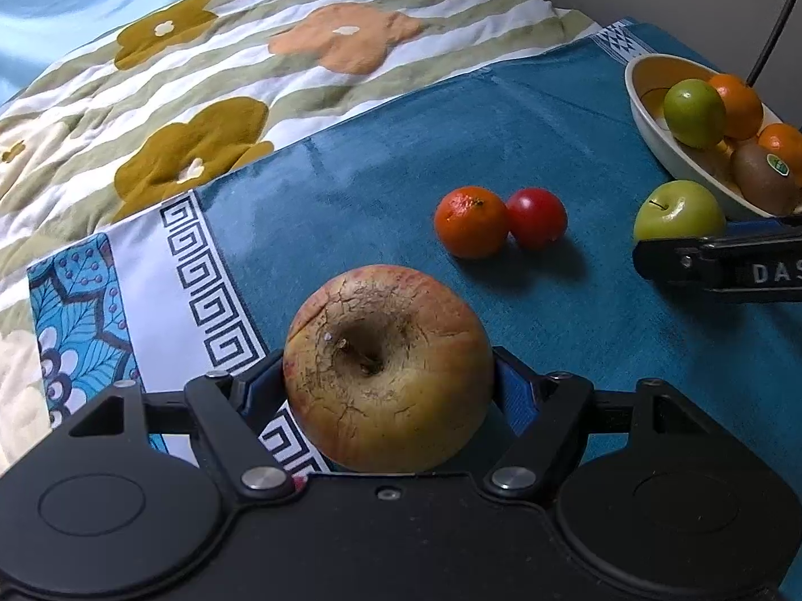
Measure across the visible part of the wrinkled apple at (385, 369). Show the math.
Actual size ≈ 6.3 cm
Edge pixels: (282, 369), (493, 369)
Size in pixels = 493 − 282 = 211 px
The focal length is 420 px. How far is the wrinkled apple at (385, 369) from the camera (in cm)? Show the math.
Depth = focal length × actual size ÷ size in pixels = 420 × 6.3 ÷ 211 = 12.5 cm
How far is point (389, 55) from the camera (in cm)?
67.6
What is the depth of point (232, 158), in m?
0.53
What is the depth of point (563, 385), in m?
0.10
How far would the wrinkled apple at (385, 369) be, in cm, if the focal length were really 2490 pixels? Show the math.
Depth = focal length × actual size ÷ size in pixels = 2490 × 6.3 ÷ 211 = 74.3 cm
